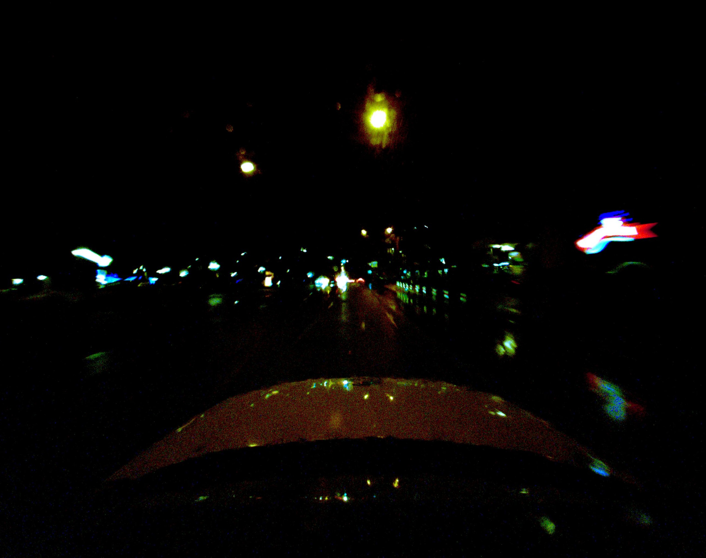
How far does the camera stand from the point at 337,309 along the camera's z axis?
36.8ft

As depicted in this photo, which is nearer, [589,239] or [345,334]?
[345,334]

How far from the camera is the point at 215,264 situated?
30.9 meters

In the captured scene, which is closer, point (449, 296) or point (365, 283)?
point (449, 296)

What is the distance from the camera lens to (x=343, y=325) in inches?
298

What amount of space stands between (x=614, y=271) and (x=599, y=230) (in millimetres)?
2856

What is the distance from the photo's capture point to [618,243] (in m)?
8.91

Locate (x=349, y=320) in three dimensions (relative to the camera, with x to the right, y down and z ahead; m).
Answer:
(-0.28, 1.32, 8.32)

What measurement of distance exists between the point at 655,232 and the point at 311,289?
62601mm

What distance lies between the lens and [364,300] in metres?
14.7

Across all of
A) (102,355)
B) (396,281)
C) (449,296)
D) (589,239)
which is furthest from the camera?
(396,281)

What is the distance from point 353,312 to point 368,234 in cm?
4830

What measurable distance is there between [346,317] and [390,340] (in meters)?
3.39

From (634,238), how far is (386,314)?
8163 millimetres

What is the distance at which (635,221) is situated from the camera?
321 inches

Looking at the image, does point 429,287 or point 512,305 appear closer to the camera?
point 512,305

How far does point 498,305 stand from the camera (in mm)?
8964

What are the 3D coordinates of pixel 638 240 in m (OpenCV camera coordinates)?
(8.72, -1.13, 8.22)

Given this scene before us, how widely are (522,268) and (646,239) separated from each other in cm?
728

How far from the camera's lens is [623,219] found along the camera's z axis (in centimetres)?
853

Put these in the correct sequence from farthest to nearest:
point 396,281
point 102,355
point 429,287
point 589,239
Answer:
point 396,281 > point 429,287 > point 589,239 > point 102,355

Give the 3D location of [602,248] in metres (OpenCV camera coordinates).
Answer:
(8.89, -1.02, 9.59)

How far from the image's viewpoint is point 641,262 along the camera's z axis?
23.1 ft
